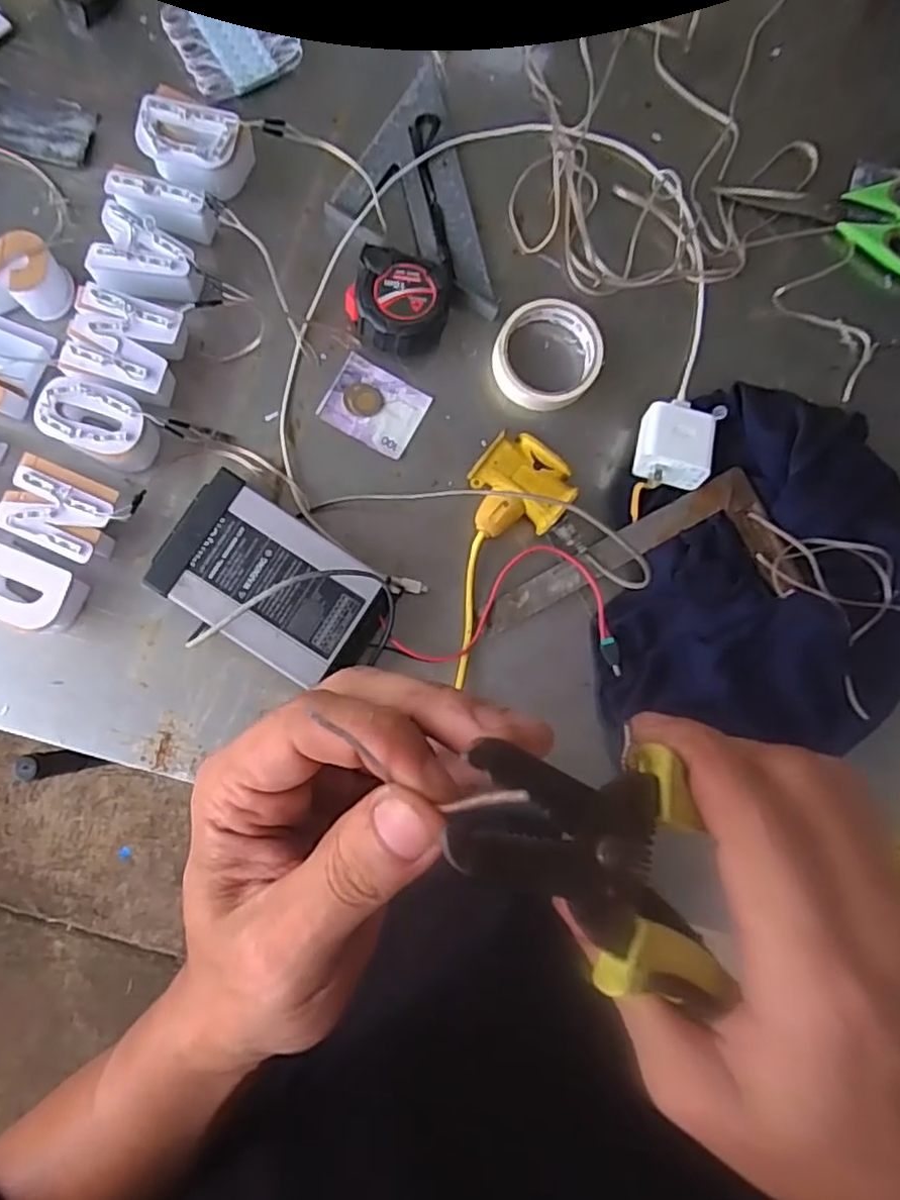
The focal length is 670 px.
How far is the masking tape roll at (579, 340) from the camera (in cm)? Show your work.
Endpoints: (547, 298), (547, 411)
Actual size ≈ 9.8 cm
Apparent size = 411 - 298 = 113 px
Depth = focal length * actual size / apparent size = 670 * 9.8 / 113 = 58.1 cm
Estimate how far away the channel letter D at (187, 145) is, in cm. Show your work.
Endpoints: (135, 125), (254, 165)
Actual size ≈ 10.8 cm
Apparent size = sqrt((254 - 135)^2 + (165 - 125)^2) = 126 px
Depth = focal length * actual size / apparent size = 670 * 10.8 / 126 = 57.4 cm
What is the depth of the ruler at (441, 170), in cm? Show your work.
Endpoints: (427, 58), (493, 319)
Actual size ≈ 23.7 cm
Apparent size = sqrt((493 - 427)^2 + (319 - 58)^2) = 269 px
Depth = focal length * actual size / apparent size = 670 * 23.7 / 269 = 59.0 cm
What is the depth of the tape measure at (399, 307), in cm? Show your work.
Endpoints: (349, 289), (447, 320)
Actual size ≈ 8.7 cm
Apparent size = sqrt((447 - 349)^2 + (320 - 289)^2) = 103 px
Depth = focal length * actual size / apparent size = 670 * 8.7 / 103 = 56.6 cm
